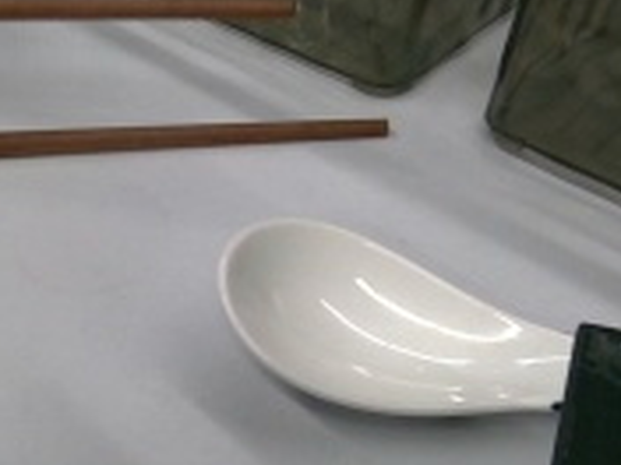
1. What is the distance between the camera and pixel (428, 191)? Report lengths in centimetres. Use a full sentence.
In camera coordinates, pixel (428, 191) has a depth of 20.5 cm.
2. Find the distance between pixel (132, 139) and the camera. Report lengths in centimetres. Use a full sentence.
Looking through the camera, pixel (132, 139) is about 21.3 cm away.
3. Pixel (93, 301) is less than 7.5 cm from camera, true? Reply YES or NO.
NO
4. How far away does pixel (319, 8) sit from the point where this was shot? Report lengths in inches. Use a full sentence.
Along the camera's viewing axis, pixel (319, 8) is 9.0 in out.
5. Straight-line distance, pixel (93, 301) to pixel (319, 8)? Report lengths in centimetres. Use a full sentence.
The 3D distance between pixel (93, 301) and pixel (319, 8) comes to 11.0 cm.
